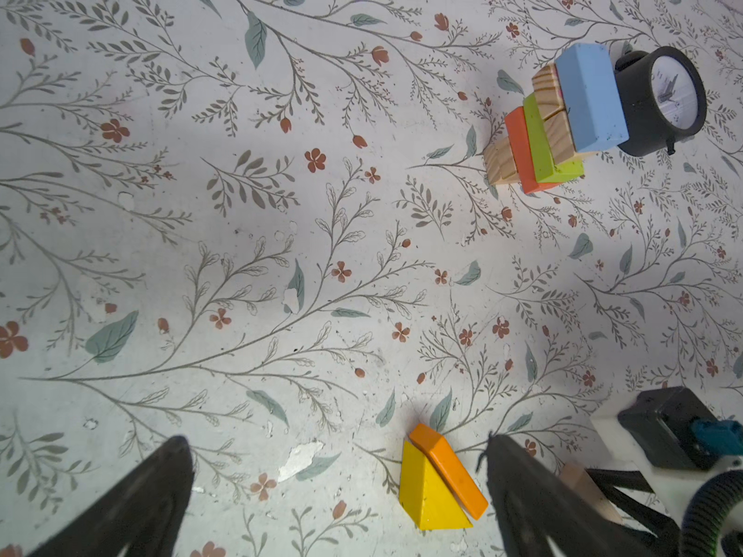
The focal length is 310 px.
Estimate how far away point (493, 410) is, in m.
0.255
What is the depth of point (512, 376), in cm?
26.3
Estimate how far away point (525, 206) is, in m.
0.287
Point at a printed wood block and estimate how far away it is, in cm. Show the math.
Location: (547, 86)
Opposite edges: (542, 67), (553, 114)
Size in pixels = sqrt((553 - 542)^2 + (114 - 67)^2) = 48 px
Physical size: about 3.1 cm
Depth = focal length * physical size / size in pixels = 310 * 3.1 / 48 = 20.0 cm
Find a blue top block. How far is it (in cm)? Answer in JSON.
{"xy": [587, 80], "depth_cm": 19.3}
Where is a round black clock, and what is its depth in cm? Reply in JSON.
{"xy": [658, 78], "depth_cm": 31.3}
